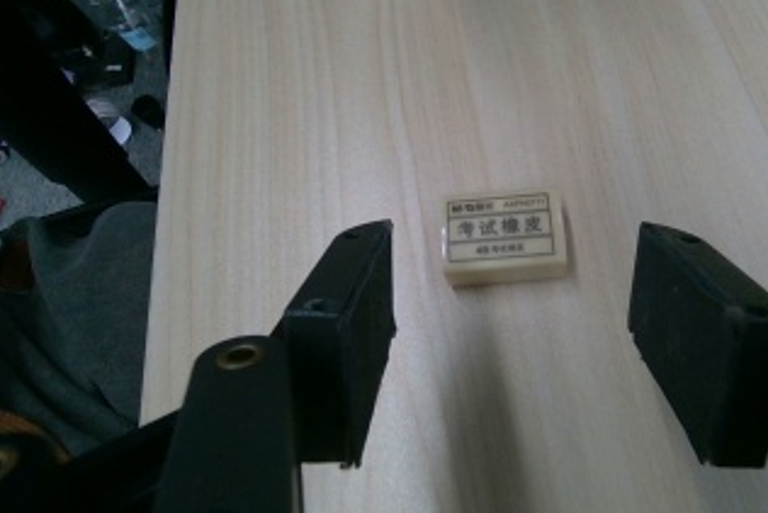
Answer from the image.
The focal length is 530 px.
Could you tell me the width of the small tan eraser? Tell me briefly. Around 3.2 centimetres across.
